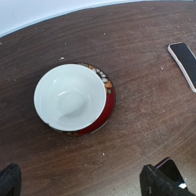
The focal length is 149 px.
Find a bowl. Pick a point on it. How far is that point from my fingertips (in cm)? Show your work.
Where the fingertips would meet: pixel (80, 174), depth ~ 9.3 cm
Bowl: pixel (69, 98), depth ~ 28.2 cm
Ahead = object depth - fingertip depth = 28.2 - 9.3 = 18.9 cm
Right of the fingertips ~ -2.1 cm
Down from the fingertips ~ -5.2 cm
Straight-line distance = sqrt(ahead**2 + right**2 + down**2) = sqrt(18.9**2 + (-2.1)**2 + (-5.2)**2) = 19.7 cm
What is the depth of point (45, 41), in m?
0.381
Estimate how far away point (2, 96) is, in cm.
32.2
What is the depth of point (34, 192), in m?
0.241
